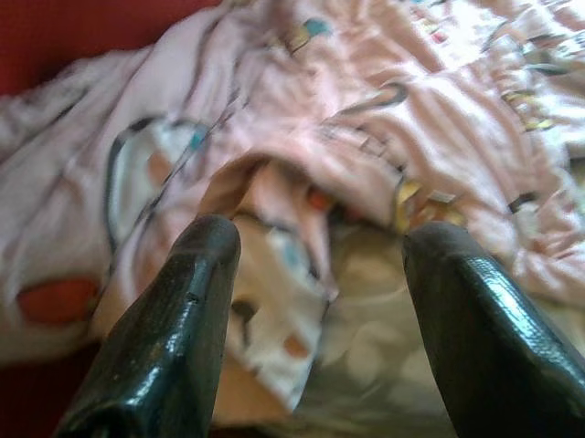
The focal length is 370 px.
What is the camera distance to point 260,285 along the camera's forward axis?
10.63 inches

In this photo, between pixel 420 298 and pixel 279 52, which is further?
pixel 279 52

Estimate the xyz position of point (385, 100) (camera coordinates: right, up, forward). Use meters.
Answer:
(0.097, 0.123, 0.385)

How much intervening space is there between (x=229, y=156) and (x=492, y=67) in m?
0.373

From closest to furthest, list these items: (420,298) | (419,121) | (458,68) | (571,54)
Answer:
(420,298) → (419,121) → (458,68) → (571,54)

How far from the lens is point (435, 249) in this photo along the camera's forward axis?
84 mm

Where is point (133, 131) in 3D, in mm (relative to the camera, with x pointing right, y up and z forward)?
(-150, 82, 348)

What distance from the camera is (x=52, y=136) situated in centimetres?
32.2

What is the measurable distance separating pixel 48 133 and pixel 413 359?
37.7 centimetres

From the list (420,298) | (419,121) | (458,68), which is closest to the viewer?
(420,298)

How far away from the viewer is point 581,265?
0.336 m

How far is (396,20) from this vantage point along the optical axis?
25.08 inches

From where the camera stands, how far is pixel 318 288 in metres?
0.285

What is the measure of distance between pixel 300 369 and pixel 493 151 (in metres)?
0.297

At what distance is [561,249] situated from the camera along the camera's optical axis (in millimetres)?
349

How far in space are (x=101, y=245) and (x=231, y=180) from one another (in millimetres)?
121

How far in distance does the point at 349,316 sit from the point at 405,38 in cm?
49.6

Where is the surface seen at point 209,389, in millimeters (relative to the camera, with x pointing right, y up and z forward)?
(-16, -34, 73)

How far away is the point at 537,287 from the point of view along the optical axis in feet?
1.085

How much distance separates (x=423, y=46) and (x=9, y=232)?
1.972 feet

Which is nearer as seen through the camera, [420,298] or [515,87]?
[420,298]

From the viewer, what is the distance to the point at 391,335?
1.057 ft

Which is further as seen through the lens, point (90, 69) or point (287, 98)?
point (287, 98)
